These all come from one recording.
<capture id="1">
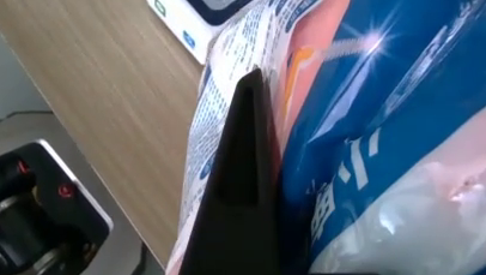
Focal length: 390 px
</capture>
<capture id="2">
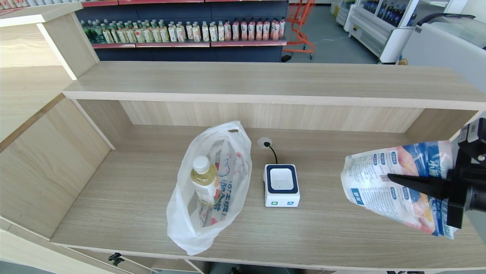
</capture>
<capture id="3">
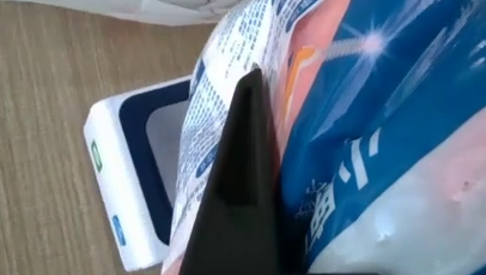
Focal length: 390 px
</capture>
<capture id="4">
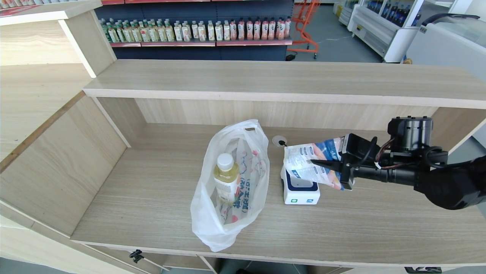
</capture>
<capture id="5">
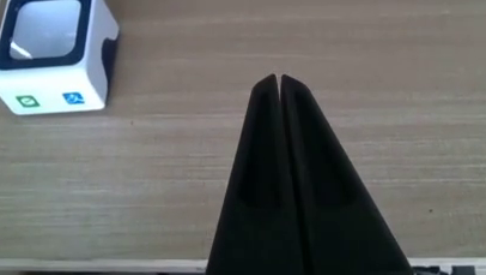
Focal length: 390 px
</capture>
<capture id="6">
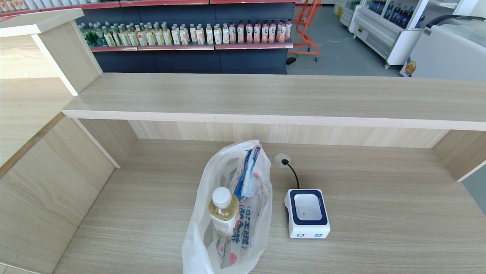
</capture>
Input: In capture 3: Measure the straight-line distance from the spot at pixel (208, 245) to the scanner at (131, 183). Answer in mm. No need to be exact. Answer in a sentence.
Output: It's about 150 millimeters.
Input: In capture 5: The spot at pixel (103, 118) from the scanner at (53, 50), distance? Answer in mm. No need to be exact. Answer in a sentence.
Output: My estimate is 80 millimeters.
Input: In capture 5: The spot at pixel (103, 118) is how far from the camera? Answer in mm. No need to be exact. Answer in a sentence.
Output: It's about 399 millimeters away.
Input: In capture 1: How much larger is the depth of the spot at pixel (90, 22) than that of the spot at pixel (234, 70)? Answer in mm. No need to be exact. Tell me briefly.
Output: 275 millimeters farther.
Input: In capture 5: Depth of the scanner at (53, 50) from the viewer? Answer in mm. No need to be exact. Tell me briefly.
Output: Roughly 365 millimeters from the viewpoint.
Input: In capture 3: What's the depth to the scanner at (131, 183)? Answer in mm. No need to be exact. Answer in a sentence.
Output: Its depth is about 211 millimeters.
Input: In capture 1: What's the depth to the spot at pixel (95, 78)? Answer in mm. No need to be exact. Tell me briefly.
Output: 391 millimeters from the camera.
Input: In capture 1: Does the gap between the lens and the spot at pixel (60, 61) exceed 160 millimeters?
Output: yes
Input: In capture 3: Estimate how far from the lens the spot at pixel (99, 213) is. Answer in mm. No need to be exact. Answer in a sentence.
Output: The depth is 254 millimeters.
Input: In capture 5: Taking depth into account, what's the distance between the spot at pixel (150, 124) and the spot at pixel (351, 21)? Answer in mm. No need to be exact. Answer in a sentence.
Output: The distance is about 256 millimeters.
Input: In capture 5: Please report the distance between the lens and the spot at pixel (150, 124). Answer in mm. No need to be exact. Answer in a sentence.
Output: The camera is 393 millimeters from the spot at pixel (150, 124).
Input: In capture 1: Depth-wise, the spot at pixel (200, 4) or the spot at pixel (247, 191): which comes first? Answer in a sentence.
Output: The spot at pixel (247, 191) is closer to the camera.
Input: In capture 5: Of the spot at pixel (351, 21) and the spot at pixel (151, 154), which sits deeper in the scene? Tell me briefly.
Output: Farther: the spot at pixel (351, 21)
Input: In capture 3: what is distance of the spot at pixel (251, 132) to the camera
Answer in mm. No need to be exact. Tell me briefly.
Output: 90 millimeters from the camera.
